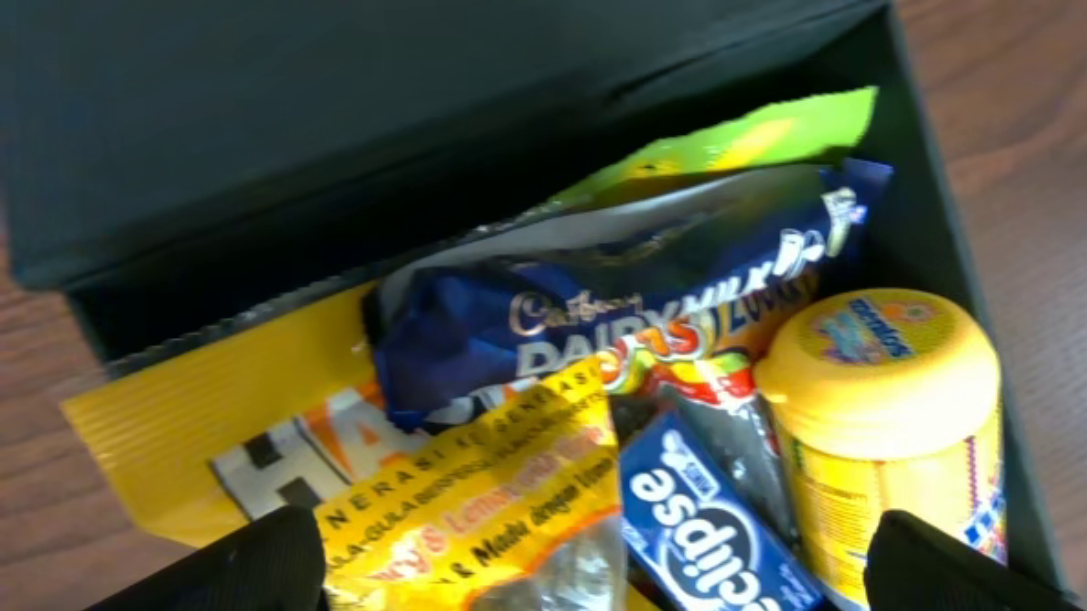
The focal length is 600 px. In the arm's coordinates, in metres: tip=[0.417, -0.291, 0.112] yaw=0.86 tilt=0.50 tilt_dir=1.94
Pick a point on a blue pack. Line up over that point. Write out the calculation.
Blue pack: pixel (734, 578)
Where the gripper would land: (536, 470)
Error right in the picture ≈ 0.061 m
Error up in the picture ≈ -0.040 m
Picture right, in the arm's axes = (cos(yaw), sin(yaw)) = (cos(0.86), sin(0.86)) = (0.652, 0.758)
Picture up, in the arm's axes = (-sin(yaw), cos(yaw)) = (-0.758, 0.652)
Move = error right × picture right + error up × picture up = 0.061 × (0.652, 0.758) + (-0.040) × (-0.758, 0.652) = (0.070, 0.020) m
New position = tip + move = (0.417, -0.291) + (0.070, 0.020) = (0.487, -0.271) m
Length of the move = √(0.070² + 0.020²) = 0.073 m
Lined up before the move (within 0.02 m)? 0.073 ≥ 0.02, so no
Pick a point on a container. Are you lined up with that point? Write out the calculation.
Container: pixel (881, 366)
Where the gripper would land: (536, 470)
Error right in the picture ≈ 0.079 m
Error up in the picture ≈ 0.025 m
Picture right, in the arm's axes = (cos(yaw), sin(yaw)) = (cos(0.86), sin(0.86)) = (0.652, 0.758)
Picture up, in the arm's axes = (-sin(yaw), cos(yaw)) = (-0.758, 0.652)
Move = error right × picture right + error up × picture up = 0.079 × (0.652, 0.758) + 0.025 × (-0.758, 0.652) = (0.033, 0.076) m
New position = tip + move = (0.417, -0.291) + (0.033, 0.076) = (0.450, -0.215) m
Length of the move = √(0.033² + 0.076²) = 0.083 m
Lined up (within 0.02 m)? 0.083 ≥ 0.02, so no
